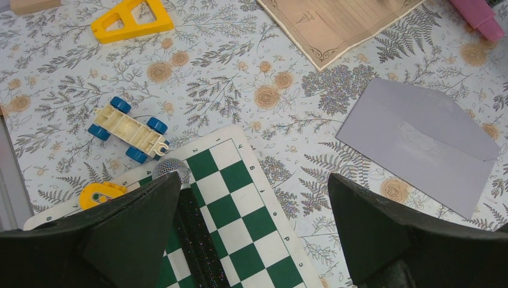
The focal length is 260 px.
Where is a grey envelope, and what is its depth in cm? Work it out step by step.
Pixel: (406, 127)
Endpoints: (360, 97), (488, 176)
Size in the image = √((488 − 360)² + (176 − 97)²) = 150 px
Actual size ≈ 22.1 cm
Depth = focal length × actual size / size in the image = 260 × 22.1 / 150 = 38.3 cm
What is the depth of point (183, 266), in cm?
34.0
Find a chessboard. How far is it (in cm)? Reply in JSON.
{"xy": [265, 261], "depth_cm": 34.4}
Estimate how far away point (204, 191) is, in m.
0.37
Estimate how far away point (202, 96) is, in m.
0.41
